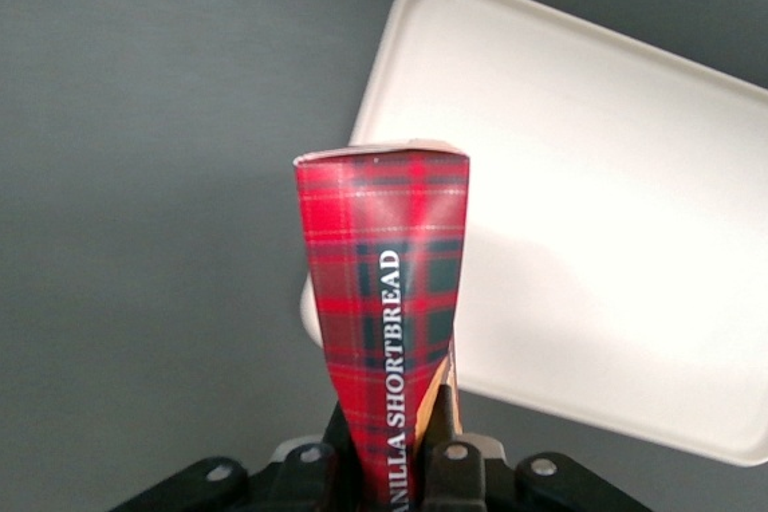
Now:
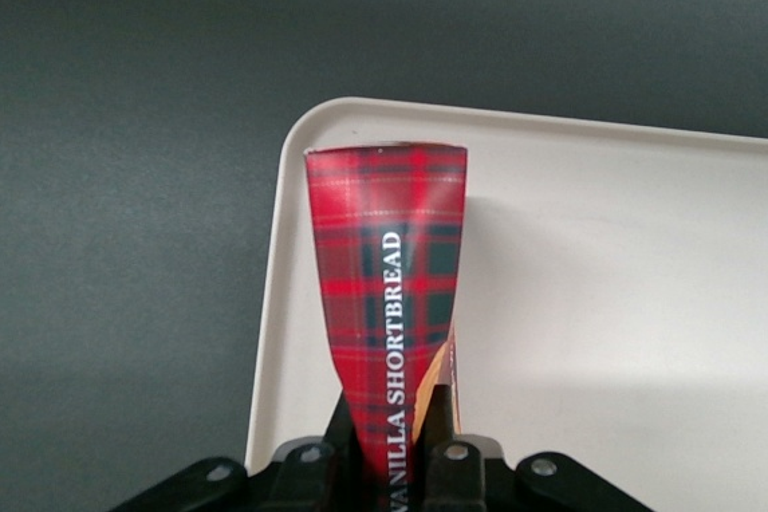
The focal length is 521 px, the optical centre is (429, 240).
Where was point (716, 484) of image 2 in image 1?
[628, 309]
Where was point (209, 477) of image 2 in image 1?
on the gripper
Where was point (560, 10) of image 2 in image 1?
out of view
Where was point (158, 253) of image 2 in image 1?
[288, 59]
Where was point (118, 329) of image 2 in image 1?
[251, 107]
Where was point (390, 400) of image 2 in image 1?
moved
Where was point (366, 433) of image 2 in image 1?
moved
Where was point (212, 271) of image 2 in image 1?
[324, 82]
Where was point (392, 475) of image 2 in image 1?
moved
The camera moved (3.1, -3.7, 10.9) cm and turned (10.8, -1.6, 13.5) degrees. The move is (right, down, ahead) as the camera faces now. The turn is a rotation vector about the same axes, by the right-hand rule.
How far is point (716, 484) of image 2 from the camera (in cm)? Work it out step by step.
Match in image 1: (628, 309)
Lens distortion: small
Without the rotation = (628, 309) rotated by (-10.8, 1.6, -13.5) degrees = (675, 360)
Parallax in y = 360 − 484 = -124 px
Pixels from centre = 360 − 240 = 120 px
Depth = (focal length × move down − pixels from centre × move ahead) ÷ parallax = (521 × (-3.7) − 120 × 10.9) ÷ (-124) = (-1927.7 − 1308) ÷ (-124) = -3235.7 ÷ (-124) = 26.1 cm
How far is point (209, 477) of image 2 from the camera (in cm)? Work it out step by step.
Match in image 1: it moves with the camera, so can't triangulate
Depth by eye ≈ 10.6 cm
